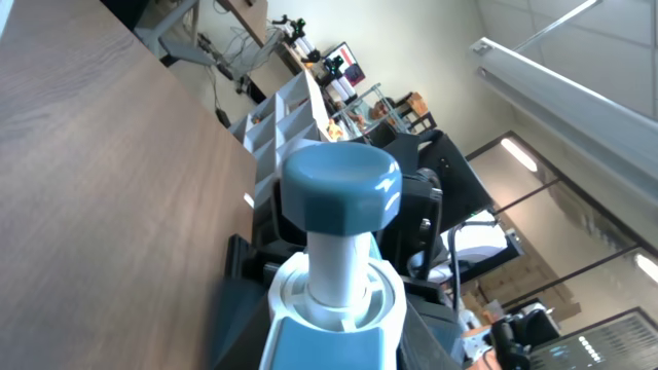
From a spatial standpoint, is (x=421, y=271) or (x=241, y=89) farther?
(x=241, y=89)

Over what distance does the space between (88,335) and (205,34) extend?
10.755ft

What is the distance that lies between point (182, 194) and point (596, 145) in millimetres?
3613

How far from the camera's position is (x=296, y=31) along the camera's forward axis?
11.028 feet

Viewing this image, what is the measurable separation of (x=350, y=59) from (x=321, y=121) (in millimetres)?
2080

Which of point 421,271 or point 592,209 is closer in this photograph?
point 421,271

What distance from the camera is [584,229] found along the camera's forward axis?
12.514ft

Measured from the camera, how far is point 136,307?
395 mm

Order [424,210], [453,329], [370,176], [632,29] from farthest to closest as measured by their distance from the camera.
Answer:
[632,29]
[424,210]
[453,329]
[370,176]

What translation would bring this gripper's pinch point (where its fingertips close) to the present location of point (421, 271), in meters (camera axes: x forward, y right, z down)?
(0.121, 0.064, 0.020)

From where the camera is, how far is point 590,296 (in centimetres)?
355.5

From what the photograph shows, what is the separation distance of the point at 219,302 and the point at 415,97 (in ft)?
14.028

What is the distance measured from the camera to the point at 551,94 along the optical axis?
3176mm

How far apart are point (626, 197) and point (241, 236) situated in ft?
14.246

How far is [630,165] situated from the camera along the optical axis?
2734mm

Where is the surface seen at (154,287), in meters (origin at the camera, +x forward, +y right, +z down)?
(0.432, -0.218, 0.131)

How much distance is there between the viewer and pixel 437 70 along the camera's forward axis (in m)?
4.281

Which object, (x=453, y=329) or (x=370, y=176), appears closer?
(x=370, y=176)

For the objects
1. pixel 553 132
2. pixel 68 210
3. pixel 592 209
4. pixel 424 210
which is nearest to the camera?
pixel 424 210

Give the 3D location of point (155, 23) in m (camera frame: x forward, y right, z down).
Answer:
(2.053, -1.032, -1.014)

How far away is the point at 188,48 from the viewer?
119.4 centimetres

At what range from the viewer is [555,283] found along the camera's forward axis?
374.0 centimetres

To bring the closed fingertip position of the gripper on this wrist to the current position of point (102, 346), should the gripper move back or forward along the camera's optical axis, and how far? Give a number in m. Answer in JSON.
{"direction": "forward", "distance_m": 0.242}

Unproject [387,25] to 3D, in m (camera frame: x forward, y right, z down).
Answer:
(3.887, 0.760, -1.888)

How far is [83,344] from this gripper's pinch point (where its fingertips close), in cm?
34.9

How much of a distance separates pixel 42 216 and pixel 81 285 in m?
0.086

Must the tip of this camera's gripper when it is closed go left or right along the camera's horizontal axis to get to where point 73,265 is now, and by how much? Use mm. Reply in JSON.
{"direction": "left", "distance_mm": 269}
